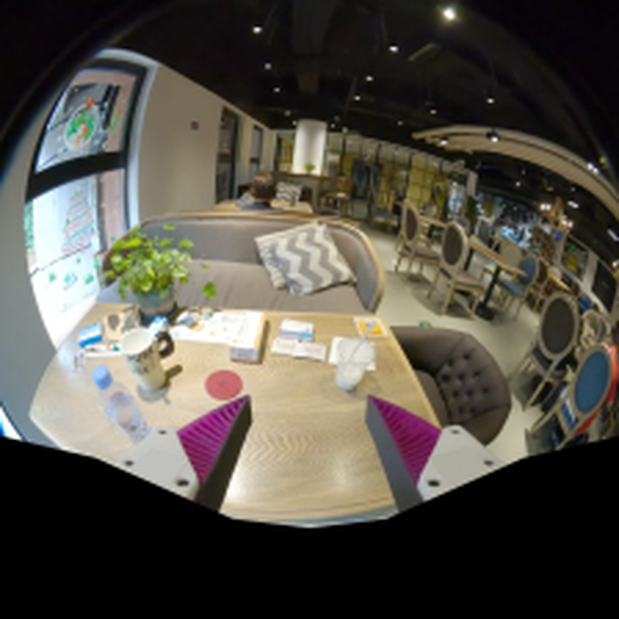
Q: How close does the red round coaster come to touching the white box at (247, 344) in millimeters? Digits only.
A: 35
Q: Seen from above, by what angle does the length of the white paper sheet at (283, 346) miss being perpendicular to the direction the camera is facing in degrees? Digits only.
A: 4
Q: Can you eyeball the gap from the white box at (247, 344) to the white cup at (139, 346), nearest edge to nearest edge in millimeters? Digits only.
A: 135
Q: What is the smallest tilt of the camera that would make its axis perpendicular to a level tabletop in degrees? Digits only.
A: 57
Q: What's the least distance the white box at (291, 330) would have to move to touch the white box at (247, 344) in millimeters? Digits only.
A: 46
